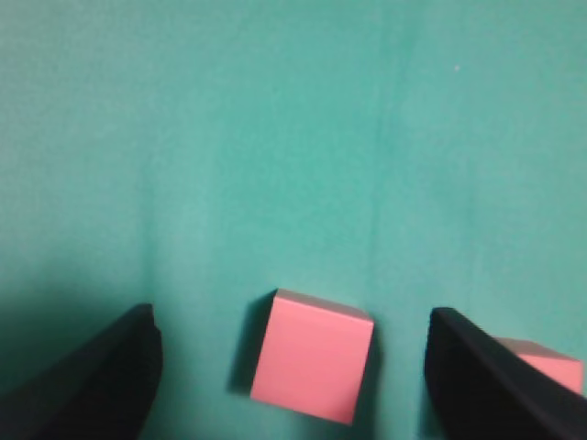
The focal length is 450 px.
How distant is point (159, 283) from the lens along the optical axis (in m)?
0.169

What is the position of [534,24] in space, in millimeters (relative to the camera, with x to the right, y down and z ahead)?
(97, -73, 184)

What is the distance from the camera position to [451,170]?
0.576 feet

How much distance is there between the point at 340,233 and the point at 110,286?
0.290 feet

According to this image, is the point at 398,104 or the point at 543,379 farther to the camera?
the point at 398,104

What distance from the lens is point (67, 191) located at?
177 millimetres

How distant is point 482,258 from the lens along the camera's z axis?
6.75 inches

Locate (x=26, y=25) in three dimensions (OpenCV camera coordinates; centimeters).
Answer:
(-11.0, -7.3, 18.6)

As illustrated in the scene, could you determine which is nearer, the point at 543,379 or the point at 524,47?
the point at 543,379

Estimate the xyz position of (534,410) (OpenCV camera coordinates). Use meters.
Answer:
(0.039, 0.033, 0.073)

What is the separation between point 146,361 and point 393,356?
3.60 inches

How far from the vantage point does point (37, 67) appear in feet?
0.603

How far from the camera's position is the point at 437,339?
0.113 meters

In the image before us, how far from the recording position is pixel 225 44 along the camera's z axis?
18.3 centimetres

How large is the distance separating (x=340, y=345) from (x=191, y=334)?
6.0 cm

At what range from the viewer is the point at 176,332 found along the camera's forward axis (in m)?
0.165

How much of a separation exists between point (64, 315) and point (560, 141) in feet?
0.648

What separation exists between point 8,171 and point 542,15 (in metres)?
0.222

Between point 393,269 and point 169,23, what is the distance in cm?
13.3

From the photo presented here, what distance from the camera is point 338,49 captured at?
183 millimetres
